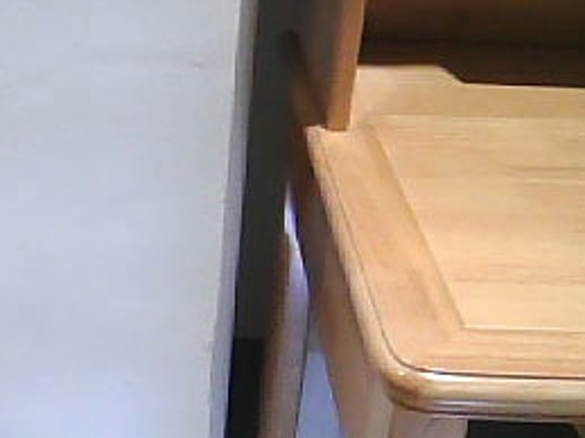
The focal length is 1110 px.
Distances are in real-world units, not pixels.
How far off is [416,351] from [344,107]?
0.276 meters

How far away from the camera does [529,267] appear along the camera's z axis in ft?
2.029

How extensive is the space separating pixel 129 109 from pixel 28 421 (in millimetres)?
269

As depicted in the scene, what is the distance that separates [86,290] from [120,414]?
0.372 feet

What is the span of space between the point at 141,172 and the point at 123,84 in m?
0.064

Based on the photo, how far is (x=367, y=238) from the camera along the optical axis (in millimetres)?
634

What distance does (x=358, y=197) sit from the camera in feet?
2.231

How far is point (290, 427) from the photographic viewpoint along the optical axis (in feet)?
3.558

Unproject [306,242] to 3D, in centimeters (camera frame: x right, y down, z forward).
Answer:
(0.9, 1.7, 77.0)

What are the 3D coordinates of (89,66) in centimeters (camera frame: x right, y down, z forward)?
(-13.2, -9.9, 72.9)

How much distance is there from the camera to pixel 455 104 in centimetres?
83.8

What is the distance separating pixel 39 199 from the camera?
767 mm

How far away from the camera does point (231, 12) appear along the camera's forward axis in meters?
0.724

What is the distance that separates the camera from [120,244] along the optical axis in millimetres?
788

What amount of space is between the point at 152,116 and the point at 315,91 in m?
0.126

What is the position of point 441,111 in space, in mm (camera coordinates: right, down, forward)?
(106, -76, 826)

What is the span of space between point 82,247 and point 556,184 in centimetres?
32.0

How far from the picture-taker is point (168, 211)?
781mm
